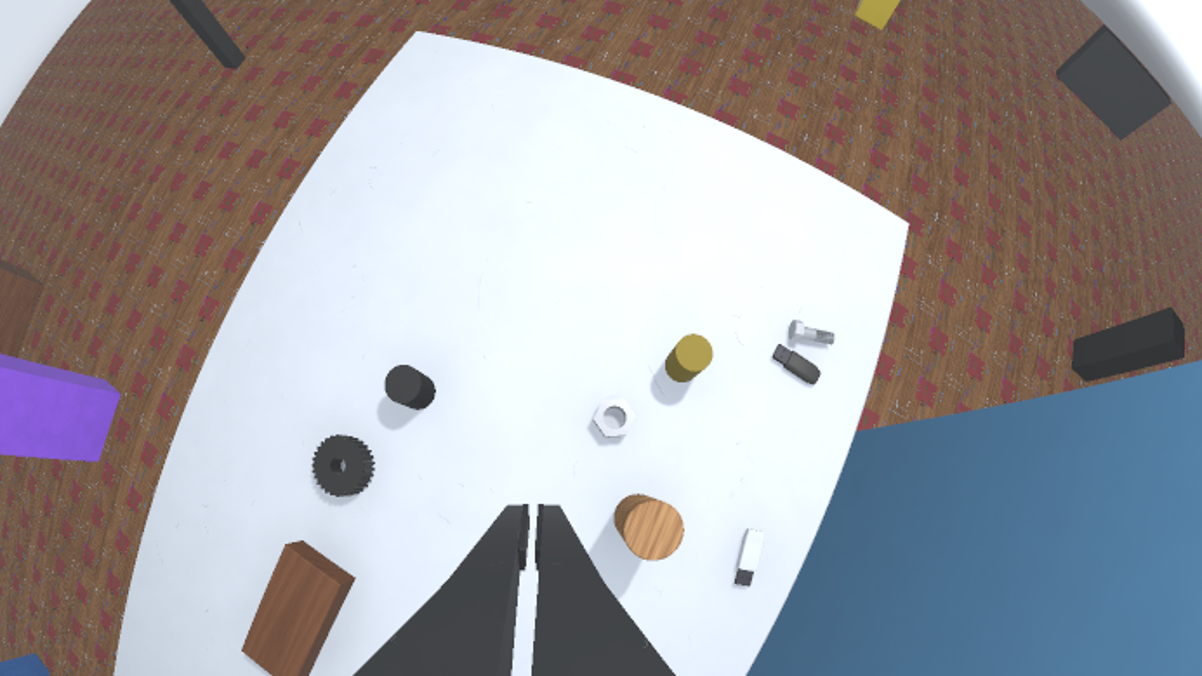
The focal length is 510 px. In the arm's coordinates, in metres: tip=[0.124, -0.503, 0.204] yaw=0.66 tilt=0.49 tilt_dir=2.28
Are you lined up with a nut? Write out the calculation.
Nut: pixel (622, 409)
Where the gripper would land: (557, 490)
Gap right in the image ~ 0.047 m
Gap up in the image ~ 0.056 m
Image right, in the arm's axes = (cos(yaw), sin(yaw)) = (cos(0.66), sin(0.66)) = (0.790, 0.613)
Image up, in the arm's axes = (-sin(yaw), cos(yaw)) = (-0.613, 0.790)
Move = gap right * image right + gap up * image up = 0.047 * (0.790, 0.613) + 0.056 * (-0.613, 0.790) = (0.003, 0.073) m
Goal = tip + move = (0.124, -0.503) + (0.003, 0.073) = (0.127, -0.430) m
Distance to move = sqrt(0.003**2 + 0.073**2) = 0.073 m
Lined up (within 0.02 m)? 0.073 >= 0.02, so no
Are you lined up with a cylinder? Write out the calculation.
Cylinder: pixel (648, 527)
Where the gripper would land: (557, 490)
Gap right in the image ~ 0.054 m
Gap up in the image ~ -0.019 m
Image right, in the arm's axes = (cos(yaw), sin(yaw)) = (cos(0.66), sin(0.66)) = (0.790, 0.613)
Image up, in the arm's axes = (-sin(yaw), cos(yaw)) = (-0.613, 0.790)
Move = gap right * image right + gap up * image up = 0.054 * (0.790, 0.613) + (-0.019) * (-0.613, 0.790) = (0.054, 0.018) m
Goal = tip + move = (0.124, -0.503) + (0.054, 0.018) = (0.178, -0.485) m
Distance to move = sqrt(0.054**2 + 0.018**2) = 0.057 m
Lined up (within 0.02 m)? 0.057 >= 0.02, so no
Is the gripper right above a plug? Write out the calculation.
Plug: pixel (796, 364)
Where the gripper would land: (557, 490)
Gap right in the image ~ 0.183 m
Gap up in the image ~ 0.088 m
Image right, in the arm's axes = (cos(yaw), sin(yaw)) = (cos(0.66), sin(0.66)) = (0.790, 0.613)
Image up, in the arm's axes = (-sin(yaw), cos(yaw)) = (-0.613, 0.790)
Move = gap right * image right + gap up * image up = 0.183 * (0.790, 0.613) + 0.088 * (-0.613, 0.790) = (0.091, 0.182) m
Goal = tip + move = (0.124, -0.503) + (0.091, 0.182) = (0.215, -0.321) m
Distance to move = sqrt(0.091**2 + 0.182**2) = 0.203 m
Lined up (within 0.02 m)? 0.203 >= 0.02, so no
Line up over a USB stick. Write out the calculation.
USB stick: pixel (749, 556)
Where the gripper would land: (557, 490)
Gap right in the image ~ 0.139 m
Gap up in the image ~ -0.053 m
Image right, in the arm's axes = (cos(yaw), sin(yaw)) = (cos(0.66), sin(0.66)) = (0.790, 0.613)
Image up, in the arm's axes = (-sin(yaw), cos(yaw)) = (-0.613, 0.790)
Move = gap right * image right + gap up * image up = 0.139 * (0.790, 0.613) + (-0.053) * (-0.613, 0.790) = (0.142, 0.043) m
Goal = tip + move = (0.124, -0.503) + (0.142, 0.043) = (0.266, -0.460) m
Distance to move = sqrt(0.142**2 + 0.043**2) = 0.148 m
Lined up already (within 0.02 m)? 0.148 >= 0.02, so no
